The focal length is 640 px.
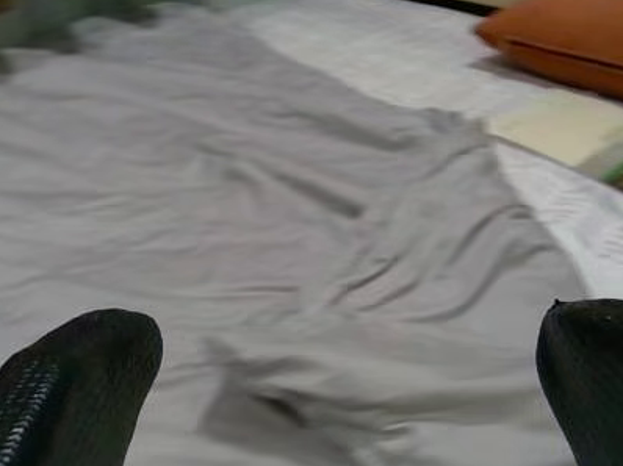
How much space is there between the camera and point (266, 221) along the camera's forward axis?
2.105ft

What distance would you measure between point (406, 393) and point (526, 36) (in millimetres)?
737

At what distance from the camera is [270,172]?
0.69 metres

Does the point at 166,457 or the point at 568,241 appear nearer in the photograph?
the point at 166,457

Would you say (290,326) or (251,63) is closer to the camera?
(290,326)

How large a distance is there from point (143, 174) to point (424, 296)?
1.264ft

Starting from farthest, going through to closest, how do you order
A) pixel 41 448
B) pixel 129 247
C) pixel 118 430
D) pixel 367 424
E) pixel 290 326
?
1. pixel 129 247
2. pixel 290 326
3. pixel 367 424
4. pixel 118 430
5. pixel 41 448

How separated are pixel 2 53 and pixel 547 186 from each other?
800 millimetres

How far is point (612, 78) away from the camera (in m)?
0.90

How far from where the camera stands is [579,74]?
930mm

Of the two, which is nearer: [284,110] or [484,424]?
[484,424]

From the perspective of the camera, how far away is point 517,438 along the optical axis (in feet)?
1.29

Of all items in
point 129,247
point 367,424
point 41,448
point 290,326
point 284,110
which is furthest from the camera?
point 284,110

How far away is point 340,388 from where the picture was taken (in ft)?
1.26

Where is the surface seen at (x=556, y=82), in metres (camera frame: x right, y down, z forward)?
(0.374, -0.230, 0.980)

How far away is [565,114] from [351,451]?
0.67 meters

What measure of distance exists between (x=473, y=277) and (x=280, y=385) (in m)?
0.21

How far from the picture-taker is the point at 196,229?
2.094 ft

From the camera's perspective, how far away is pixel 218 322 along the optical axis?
1.660 ft

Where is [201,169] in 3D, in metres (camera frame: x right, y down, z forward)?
(-0.127, -0.072, 0.730)

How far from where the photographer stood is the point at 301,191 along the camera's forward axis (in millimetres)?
662

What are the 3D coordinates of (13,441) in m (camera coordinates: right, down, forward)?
(-0.030, 0.021, 0.061)

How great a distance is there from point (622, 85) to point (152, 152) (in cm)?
65.0
